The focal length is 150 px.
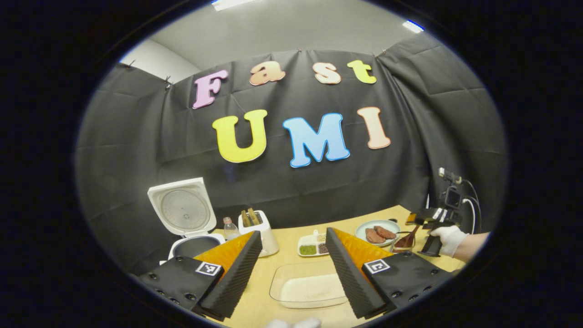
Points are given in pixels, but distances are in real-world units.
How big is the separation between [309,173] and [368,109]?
65.4cm

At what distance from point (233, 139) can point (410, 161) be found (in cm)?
127.2

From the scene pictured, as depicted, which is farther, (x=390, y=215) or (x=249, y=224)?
(x=390, y=215)

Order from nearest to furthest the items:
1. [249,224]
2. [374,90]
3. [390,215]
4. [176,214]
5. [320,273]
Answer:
1. [320,273]
2. [176,214]
3. [249,224]
4. [390,215]
5. [374,90]

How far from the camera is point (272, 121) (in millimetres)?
858

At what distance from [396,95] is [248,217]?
1391 mm

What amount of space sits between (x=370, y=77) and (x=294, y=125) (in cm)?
80.8

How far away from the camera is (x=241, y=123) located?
857mm

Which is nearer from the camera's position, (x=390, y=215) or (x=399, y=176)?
(x=390, y=215)

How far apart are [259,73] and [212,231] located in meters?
1.339

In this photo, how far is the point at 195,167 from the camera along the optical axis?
0.833 meters

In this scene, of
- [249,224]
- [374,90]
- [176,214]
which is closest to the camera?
[176,214]

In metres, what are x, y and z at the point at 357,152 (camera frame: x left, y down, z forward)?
(-0.419, -0.097, 0.855)

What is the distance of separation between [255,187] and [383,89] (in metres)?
1.264

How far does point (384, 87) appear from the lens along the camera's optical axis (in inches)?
32.55

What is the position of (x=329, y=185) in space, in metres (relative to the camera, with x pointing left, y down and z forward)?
(-0.230, 0.136, 0.872)

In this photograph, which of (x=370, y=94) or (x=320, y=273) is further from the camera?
(x=370, y=94)

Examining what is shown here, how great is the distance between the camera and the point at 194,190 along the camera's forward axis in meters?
0.461

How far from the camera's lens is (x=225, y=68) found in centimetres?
84.6

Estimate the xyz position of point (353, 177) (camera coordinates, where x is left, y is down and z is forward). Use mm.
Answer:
(-393, 84, 863)

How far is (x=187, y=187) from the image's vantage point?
0.441m

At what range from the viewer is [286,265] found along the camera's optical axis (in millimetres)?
451

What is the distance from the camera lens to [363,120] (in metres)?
0.849
